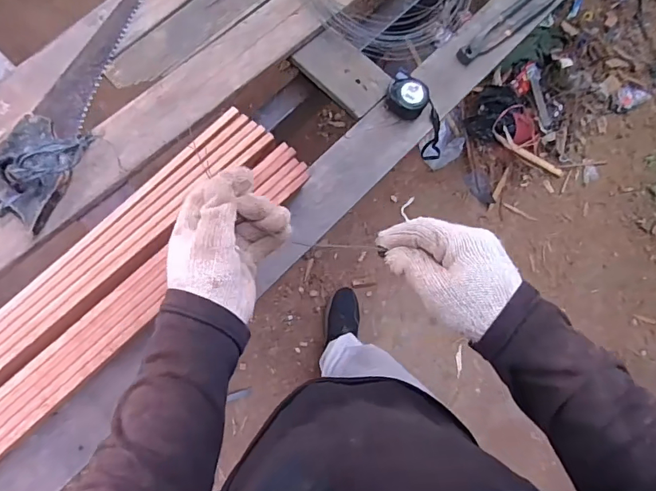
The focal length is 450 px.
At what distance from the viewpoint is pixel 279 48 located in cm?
73.1

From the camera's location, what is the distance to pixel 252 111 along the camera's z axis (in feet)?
2.611

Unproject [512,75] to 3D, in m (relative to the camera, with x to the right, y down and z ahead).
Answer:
(0.616, -0.571, 1.541)

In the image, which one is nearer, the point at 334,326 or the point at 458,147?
the point at 334,326

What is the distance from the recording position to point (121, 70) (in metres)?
0.687

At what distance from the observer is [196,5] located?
72.9 cm

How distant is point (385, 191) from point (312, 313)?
464 millimetres

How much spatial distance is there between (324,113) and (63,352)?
49.69 inches

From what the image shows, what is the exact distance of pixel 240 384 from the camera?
1.322 metres

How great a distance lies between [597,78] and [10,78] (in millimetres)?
1785

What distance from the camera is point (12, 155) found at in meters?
0.615

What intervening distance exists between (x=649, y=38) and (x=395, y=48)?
1545mm

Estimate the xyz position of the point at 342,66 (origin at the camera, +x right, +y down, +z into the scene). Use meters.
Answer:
(0.024, -0.297, 0.751)

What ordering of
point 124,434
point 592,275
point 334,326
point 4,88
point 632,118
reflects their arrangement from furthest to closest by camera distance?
1. point 632,118
2. point 592,275
3. point 334,326
4. point 4,88
5. point 124,434

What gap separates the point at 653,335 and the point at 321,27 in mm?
1382

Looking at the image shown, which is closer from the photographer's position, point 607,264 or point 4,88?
point 4,88

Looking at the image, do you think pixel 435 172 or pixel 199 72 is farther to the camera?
pixel 435 172

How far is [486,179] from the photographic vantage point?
60.25 inches

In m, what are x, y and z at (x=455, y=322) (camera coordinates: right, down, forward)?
(0.106, 0.065, 0.385)

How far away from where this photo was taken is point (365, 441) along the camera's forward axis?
319mm

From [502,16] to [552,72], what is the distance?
2.886ft

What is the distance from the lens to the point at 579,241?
59.28 inches

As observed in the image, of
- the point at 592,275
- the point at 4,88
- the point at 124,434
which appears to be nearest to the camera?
the point at 124,434
